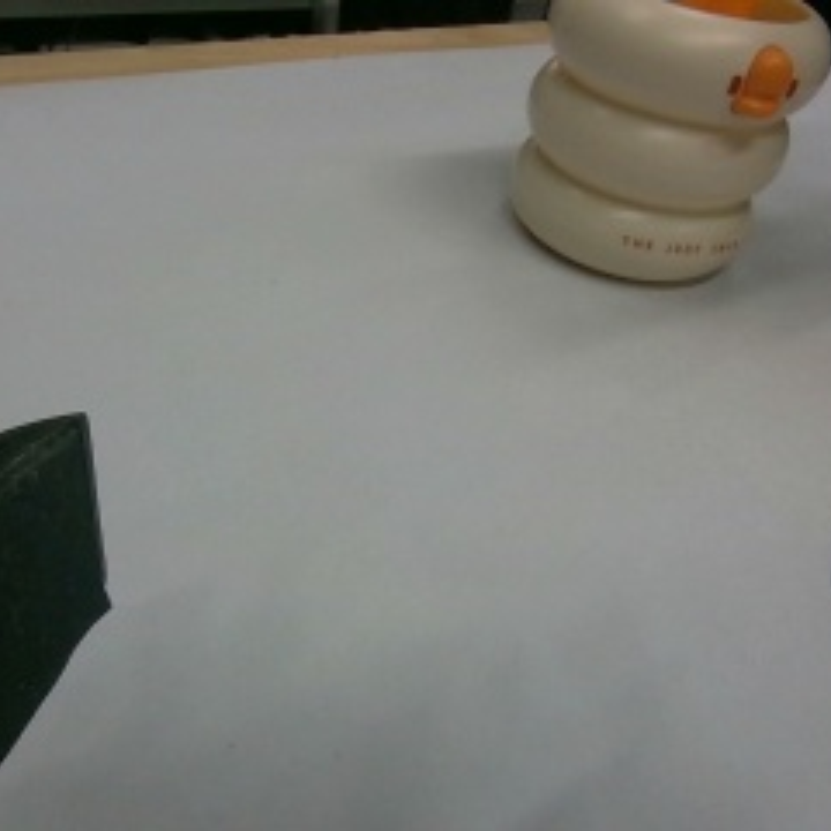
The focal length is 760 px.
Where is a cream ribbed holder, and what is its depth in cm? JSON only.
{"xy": [669, 84], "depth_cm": 25.1}
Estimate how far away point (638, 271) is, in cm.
29.6
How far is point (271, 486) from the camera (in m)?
0.203
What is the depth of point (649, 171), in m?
0.270
